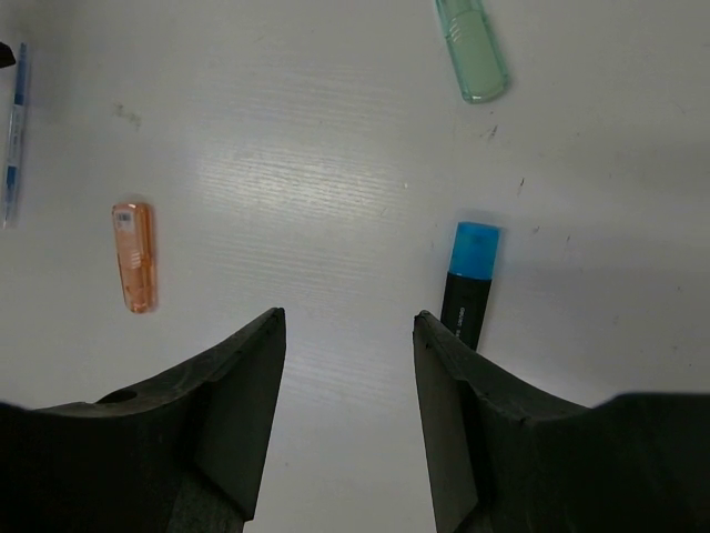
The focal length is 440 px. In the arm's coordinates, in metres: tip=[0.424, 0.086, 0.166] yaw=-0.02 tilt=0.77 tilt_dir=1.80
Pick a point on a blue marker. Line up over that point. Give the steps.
Blue marker: pixel (469, 278)
Spot straight below the gripper: (408, 265)
Gap right in the picture: about 0.040 m
Gap up in the picture: about -0.005 m
Picture right, in the arm's axes = (cos(yaw), sin(yaw)) = (cos(-0.02), sin(-0.02)) = (1.000, -0.020)
Picture up, in the arm's axes = (-sin(yaw), cos(yaw)) = (0.020, 1.000)
Move = gap right * picture right + gap up * picture up = 0.040 * (1.000, -0.020) + (-0.005) * (0.020, 1.000) = (0.040, -0.006) m
New position = tip + move = (0.424, 0.086) + (0.040, -0.006) = (0.464, 0.080) m
Distance to move = sqrt(0.040^2 + (-0.006)^2) = 0.040 m
Lined up already (within 0.02 m)? 0.040 >= 0.02, so no
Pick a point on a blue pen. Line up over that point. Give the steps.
Blue pen: pixel (13, 163)
Spot straight below the gripper: (408, 265)
Gap right in the picture: about -0.321 m
Gap up in the picture: about 0.074 m
Picture right, in the arm's axes = (cos(yaw), sin(yaw)) = (cos(-0.02), sin(-0.02)) = (1.000, -0.020)
Picture up, in the arm's axes = (-sin(yaw), cos(yaw)) = (0.020, 1.000)
Move = gap right * picture right + gap up * picture up = -0.321 * (1.000, -0.020) + 0.074 * (0.020, 1.000) = (-0.320, 0.080) m
New position = tip + move = (0.424, 0.086) + (-0.320, 0.080) = (0.104, 0.166) m
Distance to move = sqrt((-0.320)^2 + 0.080^2) = 0.330 m
Lined up already (within 0.02 m)? 0.330 >= 0.02, so no
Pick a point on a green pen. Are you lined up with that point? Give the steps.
Green pen: pixel (479, 66)
Spot straight below the gripper: (408, 265)
Gap right in the picture: about 0.043 m
Gap up in the picture: about 0.120 m
Picture right, in the arm's axes = (cos(yaw), sin(yaw)) = (cos(-0.02), sin(-0.02)) = (1.000, -0.020)
Picture up, in the arm's axes = (-sin(yaw), cos(yaw)) = (0.020, 1.000)
Move = gap right * picture right + gap up * picture up = 0.043 * (1.000, -0.020) + 0.120 * (0.020, 1.000) = (0.045, 0.119) m
New position = tip + move = (0.424, 0.086) + (0.045, 0.119) = (0.469, 0.205) m
Distance to move = sqrt(0.045^2 + 0.119^2) = 0.127 m
Lined up (within 0.02 m)? 0.127 >= 0.02, so no
